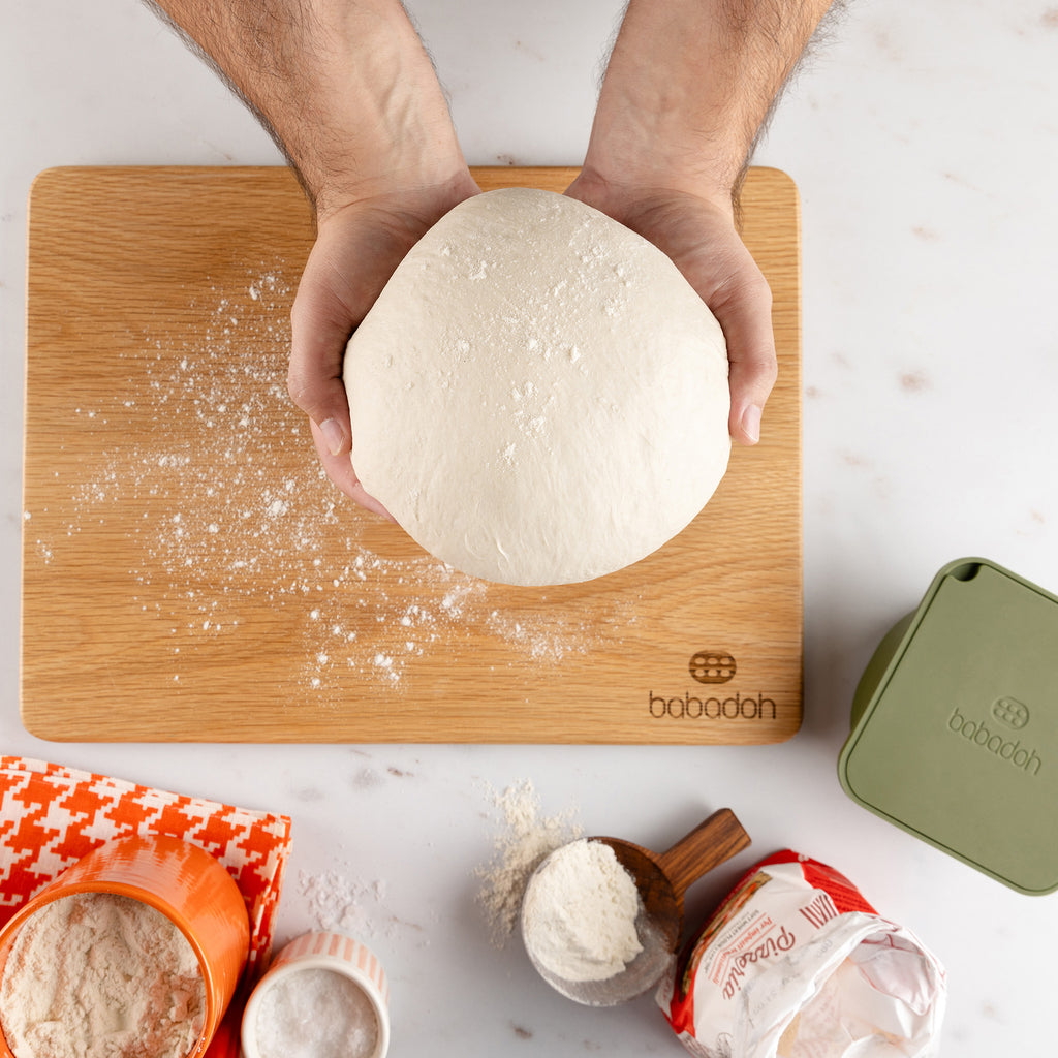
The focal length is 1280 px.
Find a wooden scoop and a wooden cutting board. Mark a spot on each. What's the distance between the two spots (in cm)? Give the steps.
Wooden scoop: pixel (656, 906), depth: about 64.7 cm
Wooden cutting board: pixel (297, 565), depth: about 65.9 cm
Difference across the image: about 25.3 cm
Depth difference = 65.9 - 64.7 = 1.2 cm
Distance = sqrt(difference across the image^2 + depth difference^2) = sqrt(25.3^2 + 1.2^2) = 25.3 cm
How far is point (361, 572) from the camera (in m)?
0.66
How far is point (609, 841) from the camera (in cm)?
65.6
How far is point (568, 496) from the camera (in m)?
0.52
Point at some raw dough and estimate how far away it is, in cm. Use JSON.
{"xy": [538, 392], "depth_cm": 51.0}
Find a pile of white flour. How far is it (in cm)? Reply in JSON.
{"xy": [581, 913], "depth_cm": 64.5}
